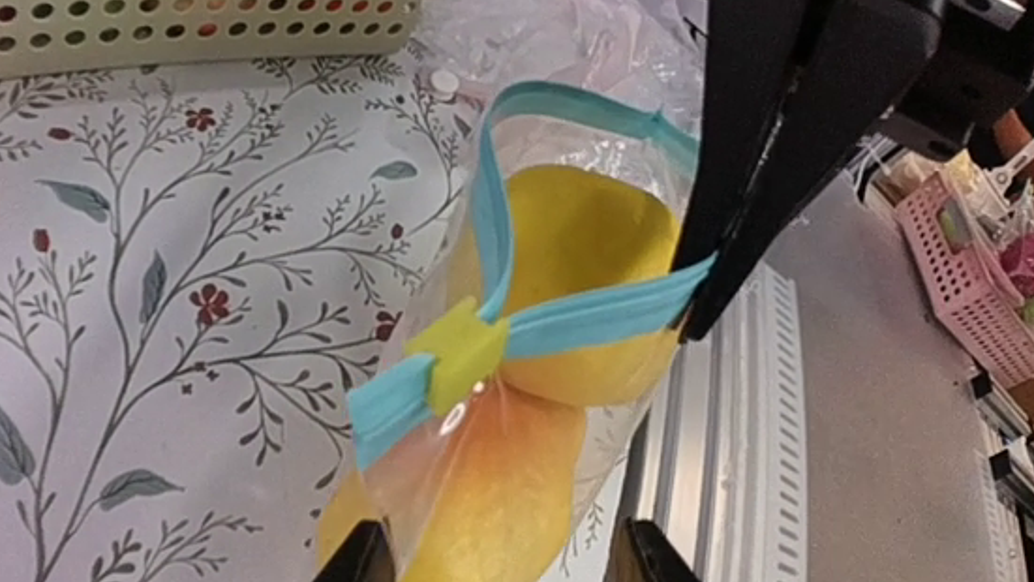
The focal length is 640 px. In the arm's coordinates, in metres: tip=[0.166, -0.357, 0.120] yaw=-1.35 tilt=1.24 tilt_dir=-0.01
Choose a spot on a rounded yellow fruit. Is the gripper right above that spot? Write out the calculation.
Rounded yellow fruit: pixel (500, 474)
Going straight down, the gripper lands at: (404, 577)
Offset right in the picture ~ 0.020 m
Offset up in the picture ~ 0.026 m
Picture right, in the arm's axes = (cos(yaw), sin(yaw)) = (cos(-1.35), sin(-1.35)) = (0.219, -0.976)
Picture up, in the arm's axes = (-sin(yaw), cos(yaw)) = (0.976, 0.219)
Move = offset right * picture right + offset up * picture up = 0.020 * (0.219, -0.976) + 0.026 * (0.976, 0.219) = (0.030, -0.014) m
Target = tip + move = (0.166, -0.357) + (0.030, -0.014) = (0.196, -0.371) m
Length of the move = sqrt(0.030**2 + (-0.014)**2) = 0.033 m
Lined up (within 0.02 m)? 0.033 >= 0.02, so no
